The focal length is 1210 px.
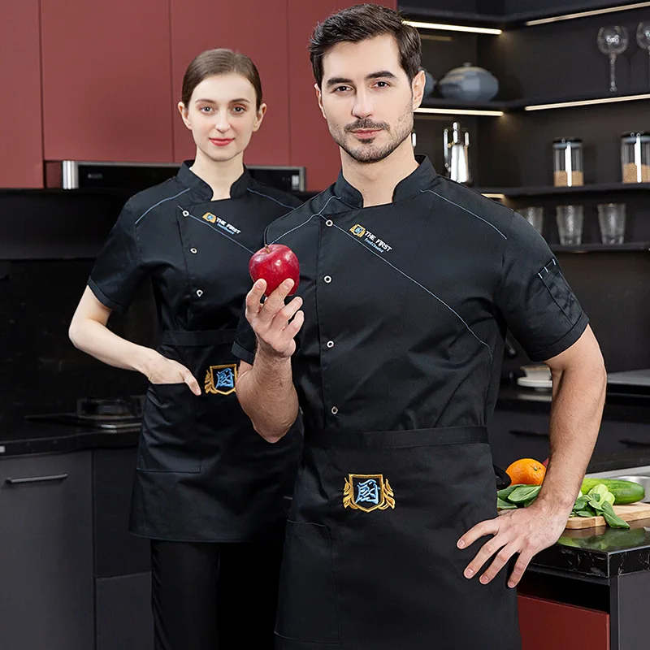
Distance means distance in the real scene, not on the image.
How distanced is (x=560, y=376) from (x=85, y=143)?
2034mm

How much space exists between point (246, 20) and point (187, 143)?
432mm

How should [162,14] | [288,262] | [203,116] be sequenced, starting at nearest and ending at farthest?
[288,262] < [203,116] < [162,14]

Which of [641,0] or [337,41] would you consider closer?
[337,41]

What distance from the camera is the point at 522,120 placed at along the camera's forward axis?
4.80m

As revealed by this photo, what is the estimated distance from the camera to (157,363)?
2436mm

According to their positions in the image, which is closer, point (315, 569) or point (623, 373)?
point (315, 569)

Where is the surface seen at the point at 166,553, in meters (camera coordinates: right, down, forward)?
(-0.32, 0.46, 2.42)

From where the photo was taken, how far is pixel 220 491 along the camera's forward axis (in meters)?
2.42

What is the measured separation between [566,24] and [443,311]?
3192mm

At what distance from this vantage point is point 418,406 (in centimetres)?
169

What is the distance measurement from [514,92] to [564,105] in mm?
306

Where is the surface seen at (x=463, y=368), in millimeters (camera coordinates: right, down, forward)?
(193, 61, 1693)

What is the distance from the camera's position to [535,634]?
1882 millimetres

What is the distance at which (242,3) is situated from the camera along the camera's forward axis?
370 centimetres

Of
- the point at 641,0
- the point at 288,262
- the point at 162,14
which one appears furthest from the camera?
the point at 641,0

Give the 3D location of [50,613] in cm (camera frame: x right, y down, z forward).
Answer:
(-73, 76, 322)

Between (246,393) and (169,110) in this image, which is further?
(169,110)

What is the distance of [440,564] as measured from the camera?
167 centimetres

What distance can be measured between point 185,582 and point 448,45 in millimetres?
3028

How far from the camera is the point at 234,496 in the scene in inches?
95.2

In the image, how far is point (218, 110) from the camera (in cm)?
244

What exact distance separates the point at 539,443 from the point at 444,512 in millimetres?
2359
